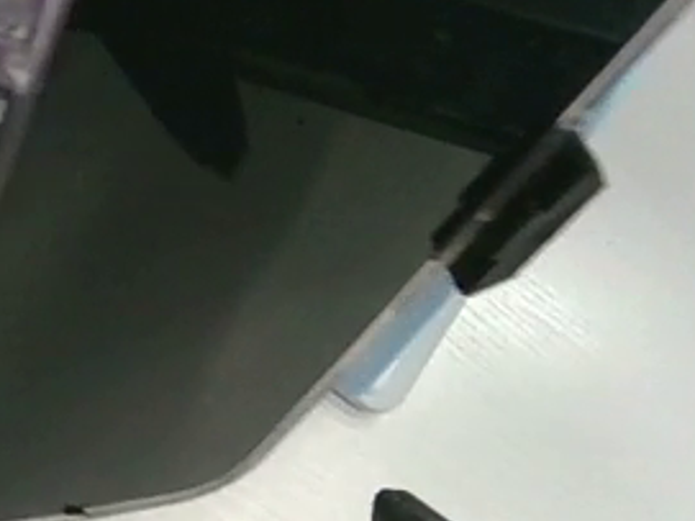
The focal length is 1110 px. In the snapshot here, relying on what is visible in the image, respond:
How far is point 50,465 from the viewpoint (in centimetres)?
16.4

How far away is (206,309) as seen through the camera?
14.3cm

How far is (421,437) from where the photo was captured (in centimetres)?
36.2

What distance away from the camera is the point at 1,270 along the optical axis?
0.379 feet

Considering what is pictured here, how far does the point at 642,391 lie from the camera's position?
1.335 feet

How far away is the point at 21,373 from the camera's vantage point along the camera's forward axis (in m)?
0.14

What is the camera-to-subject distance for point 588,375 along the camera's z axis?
40.0 centimetres

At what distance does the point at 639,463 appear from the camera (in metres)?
0.40

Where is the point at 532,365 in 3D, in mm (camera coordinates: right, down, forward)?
(61, 36, 391)

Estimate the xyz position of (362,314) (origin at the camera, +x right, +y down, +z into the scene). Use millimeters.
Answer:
(2, 8, 162)

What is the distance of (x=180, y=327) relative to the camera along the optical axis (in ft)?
0.47
